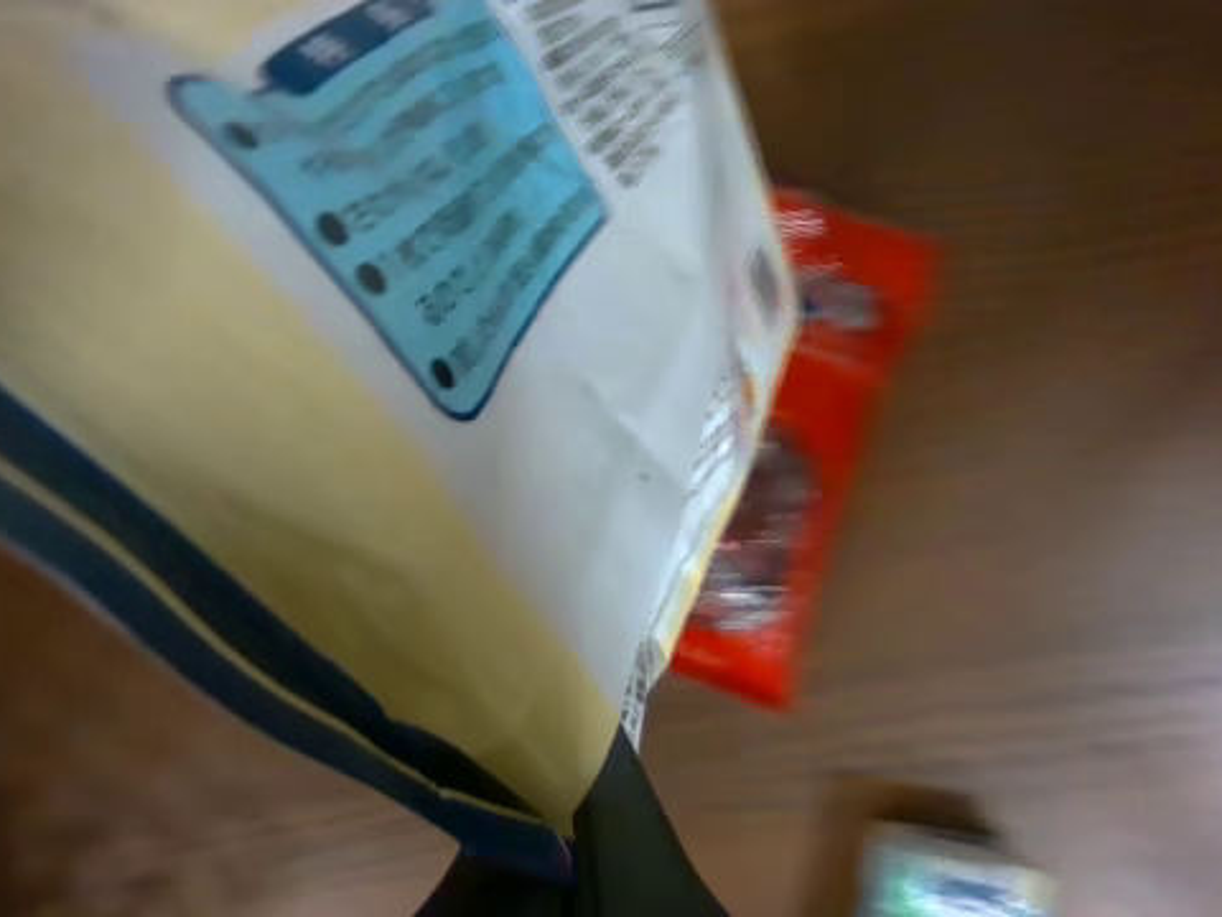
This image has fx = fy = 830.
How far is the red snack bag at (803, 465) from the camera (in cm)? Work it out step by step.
Physical size ≈ 16.8 cm
Endpoints: (751, 698), (859, 219)
Apparent size = √((859 − 751)² + (698 − 219)²) = 491 px
Depth = focal length × physical size / apparent size = 830 × 16.8 / 491 = 28.4 cm
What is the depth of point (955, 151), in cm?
27.9
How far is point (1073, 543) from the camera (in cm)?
29.1
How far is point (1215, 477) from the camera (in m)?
0.28
